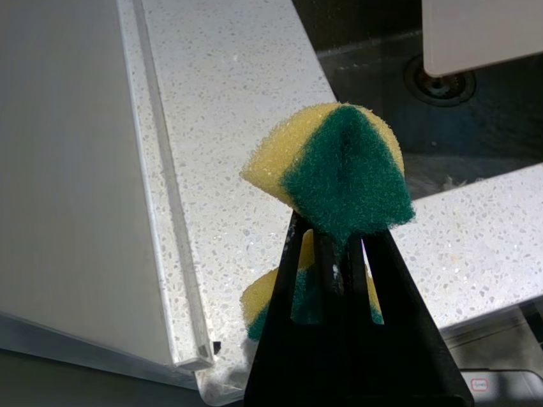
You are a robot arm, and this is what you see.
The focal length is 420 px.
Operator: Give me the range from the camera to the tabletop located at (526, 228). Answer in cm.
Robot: 30.4 cm.
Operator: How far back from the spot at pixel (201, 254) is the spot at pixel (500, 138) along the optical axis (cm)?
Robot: 29.5 cm.
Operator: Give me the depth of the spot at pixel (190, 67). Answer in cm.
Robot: 41.8 cm.
